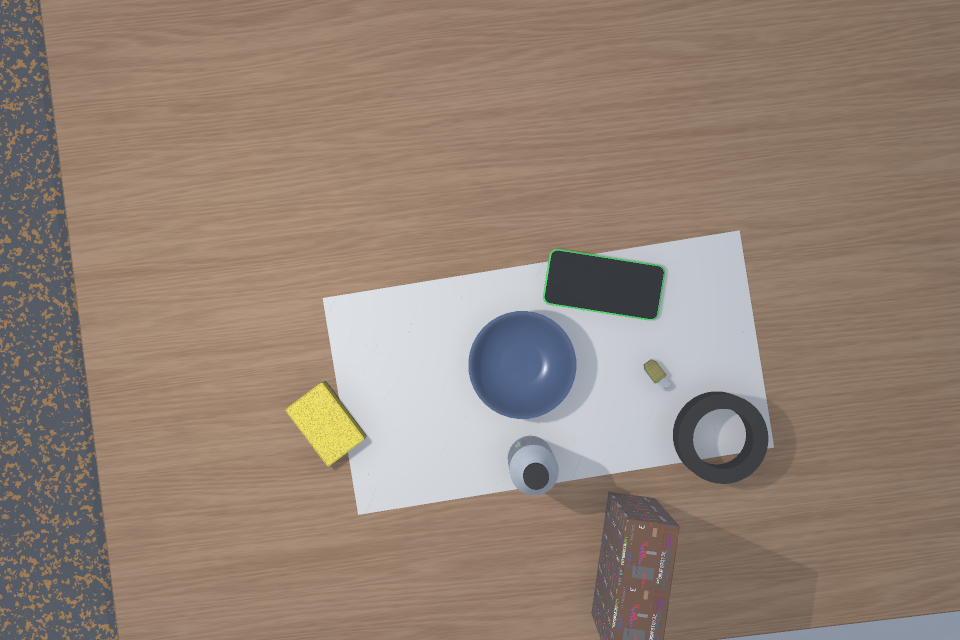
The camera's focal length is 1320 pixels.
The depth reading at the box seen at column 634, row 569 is 1.5 metres.
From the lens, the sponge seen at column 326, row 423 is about 1.7 metres away.
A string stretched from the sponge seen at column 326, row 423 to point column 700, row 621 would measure 0.5 metres.
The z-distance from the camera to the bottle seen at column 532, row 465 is 1.5 metres.
